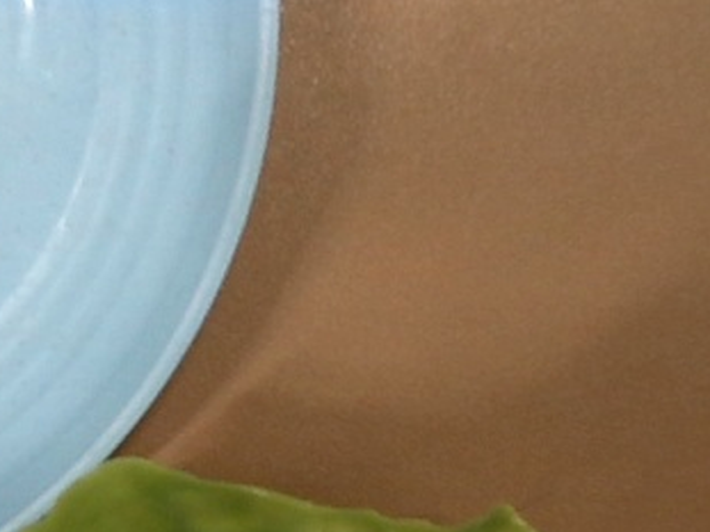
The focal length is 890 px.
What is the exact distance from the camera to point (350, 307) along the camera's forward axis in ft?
0.538

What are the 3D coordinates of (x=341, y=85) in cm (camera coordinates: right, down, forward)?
(-0.3, -3.2, 16.3)

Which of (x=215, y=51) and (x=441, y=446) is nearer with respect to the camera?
(x=215, y=51)

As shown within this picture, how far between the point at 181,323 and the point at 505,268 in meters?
0.065

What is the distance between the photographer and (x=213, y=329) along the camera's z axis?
160mm

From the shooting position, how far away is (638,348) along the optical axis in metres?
0.173

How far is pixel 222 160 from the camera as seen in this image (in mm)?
136

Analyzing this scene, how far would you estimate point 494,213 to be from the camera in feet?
0.550

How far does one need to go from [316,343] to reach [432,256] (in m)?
0.027

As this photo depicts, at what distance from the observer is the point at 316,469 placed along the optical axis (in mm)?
164

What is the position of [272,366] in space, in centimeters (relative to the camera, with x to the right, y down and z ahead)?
(-1.5, 1.9, 16.2)

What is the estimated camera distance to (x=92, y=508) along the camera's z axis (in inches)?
4.71

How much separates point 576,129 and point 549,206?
0.59 inches

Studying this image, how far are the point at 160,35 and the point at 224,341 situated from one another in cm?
5.4

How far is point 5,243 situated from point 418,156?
75 millimetres

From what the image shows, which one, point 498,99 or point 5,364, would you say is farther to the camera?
point 498,99

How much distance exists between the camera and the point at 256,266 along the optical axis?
0.528ft

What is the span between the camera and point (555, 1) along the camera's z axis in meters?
0.168

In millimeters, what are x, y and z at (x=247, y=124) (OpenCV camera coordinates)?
(-16, -21, 134)

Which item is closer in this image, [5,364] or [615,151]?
[5,364]

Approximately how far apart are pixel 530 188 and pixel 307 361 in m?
0.052
